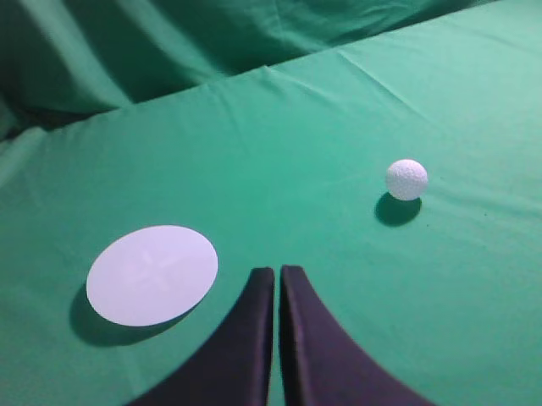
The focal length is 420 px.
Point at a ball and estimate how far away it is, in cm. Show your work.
Location: (407, 179)
Opposite edges: (407, 159), (407, 200)
Span in pixels = 200 - 159 = 41 px
Actual span ~ 3.9 cm
Depth = focal length * actual span / span in pixels = 420 * 3.9 / 41 = 40.0 cm
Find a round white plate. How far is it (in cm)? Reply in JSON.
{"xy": [158, 270], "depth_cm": 39.2}
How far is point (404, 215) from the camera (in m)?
0.406
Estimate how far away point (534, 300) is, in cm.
31.6
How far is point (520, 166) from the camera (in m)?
0.433
